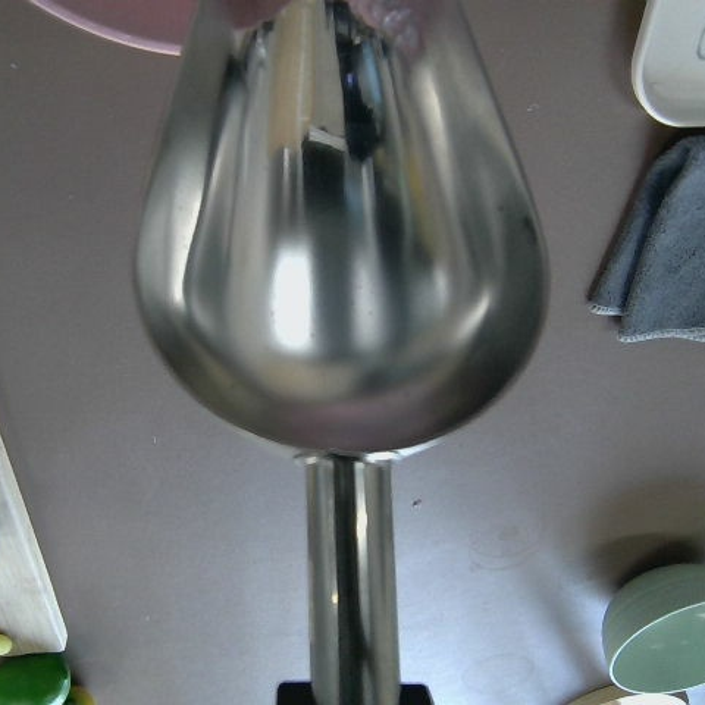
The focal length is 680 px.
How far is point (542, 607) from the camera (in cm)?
58.1
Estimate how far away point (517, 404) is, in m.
0.445
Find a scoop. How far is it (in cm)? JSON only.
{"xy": [340, 257], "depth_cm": 11.3}
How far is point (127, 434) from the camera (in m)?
0.428
